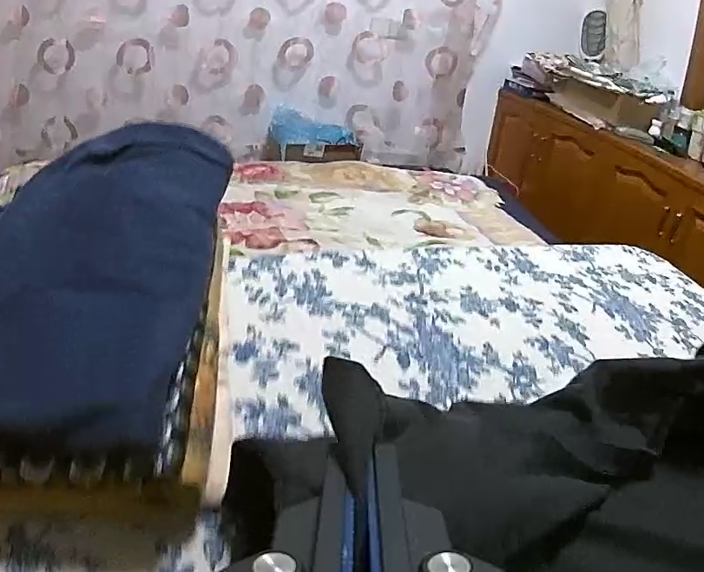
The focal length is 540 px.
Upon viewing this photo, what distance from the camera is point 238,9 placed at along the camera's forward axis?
1.838 meters

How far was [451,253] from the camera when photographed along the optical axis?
509mm

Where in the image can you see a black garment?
[669,468]

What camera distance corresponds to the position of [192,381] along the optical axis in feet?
0.786

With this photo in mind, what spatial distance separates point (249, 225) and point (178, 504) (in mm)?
1013

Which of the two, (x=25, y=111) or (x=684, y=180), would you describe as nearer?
(x=684, y=180)

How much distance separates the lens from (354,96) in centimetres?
213.5

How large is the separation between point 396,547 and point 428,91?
2298 mm

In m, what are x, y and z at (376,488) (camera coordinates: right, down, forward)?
(0.005, 0.040, 0.100)

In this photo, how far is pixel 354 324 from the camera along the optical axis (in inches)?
15.18

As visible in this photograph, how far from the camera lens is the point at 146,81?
185.6cm

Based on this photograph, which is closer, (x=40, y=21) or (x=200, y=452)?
(x=200, y=452)

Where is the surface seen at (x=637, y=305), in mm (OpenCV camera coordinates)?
(283, 16, 478)

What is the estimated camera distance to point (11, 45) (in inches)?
62.58

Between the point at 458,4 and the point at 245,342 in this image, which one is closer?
the point at 245,342

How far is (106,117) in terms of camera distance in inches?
73.58

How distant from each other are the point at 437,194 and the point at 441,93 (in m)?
0.899

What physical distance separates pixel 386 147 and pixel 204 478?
2.144 metres
